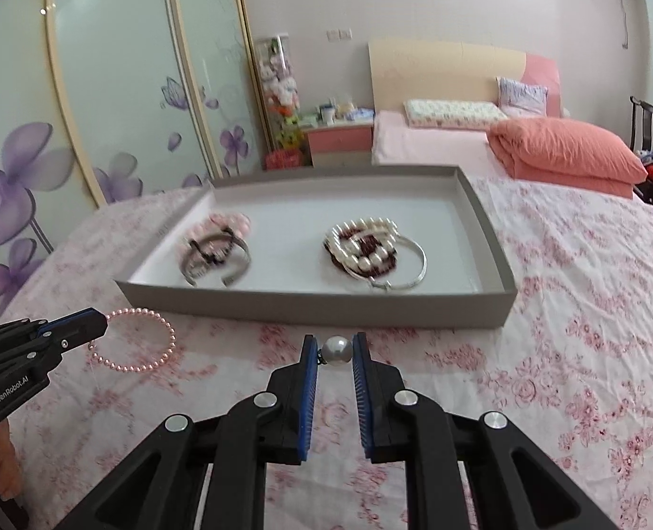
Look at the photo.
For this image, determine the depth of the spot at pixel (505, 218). 266 mm
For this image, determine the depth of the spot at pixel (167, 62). 1038 mm
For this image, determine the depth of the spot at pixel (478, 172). 1026 mm
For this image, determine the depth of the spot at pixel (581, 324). 151 mm
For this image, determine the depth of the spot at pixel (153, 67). 965 mm
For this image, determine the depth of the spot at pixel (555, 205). 274 mm
